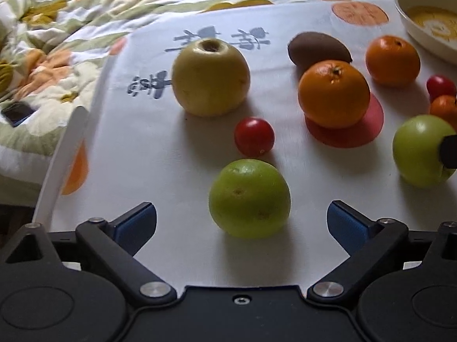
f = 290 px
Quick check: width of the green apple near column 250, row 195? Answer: 51 millimeters
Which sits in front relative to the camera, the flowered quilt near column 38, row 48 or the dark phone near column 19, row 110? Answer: the dark phone
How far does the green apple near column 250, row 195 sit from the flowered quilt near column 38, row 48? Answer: 1045 millimeters
